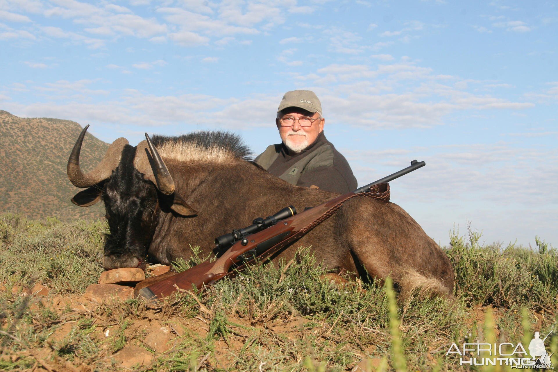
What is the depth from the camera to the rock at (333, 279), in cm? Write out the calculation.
Edge pixels: (321, 275), (347, 284)
True size parallel to the image plane ≈ 26.7 cm
Apparent size = sqrt((347 - 321)^2 + (284 - 275)^2) = 28 px
Focal length ≈ 430 px
Distance = focal length * true size / apparent size = 430 * 26.7 / 28 = 410.0 cm
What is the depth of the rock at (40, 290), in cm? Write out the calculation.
Edge pixels: (31, 289), (48, 289)
True size parallel to the image plane ≈ 16.3 cm
Apparent size = 48 - 31 = 17 px
Distance = focal length * true size / apparent size = 430 * 16.3 / 17 = 412.3 cm
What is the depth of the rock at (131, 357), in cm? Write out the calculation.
Edge pixels: (113, 356), (153, 356)
True size parallel to the image plane ≈ 24.6 cm
Apparent size = 153 - 113 = 40 px
Distance = focal length * true size / apparent size = 430 * 24.6 / 40 = 264.4 cm
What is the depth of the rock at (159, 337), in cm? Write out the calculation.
Edge pixels: (169, 326), (156, 352)
True size parallel to the image plane ≈ 18.7 cm
Apparent size = sqrt((169 - 156)^2 + (352 - 326)^2) = 29 px
Distance = focal length * true size / apparent size = 430 * 18.7 / 29 = 277.3 cm
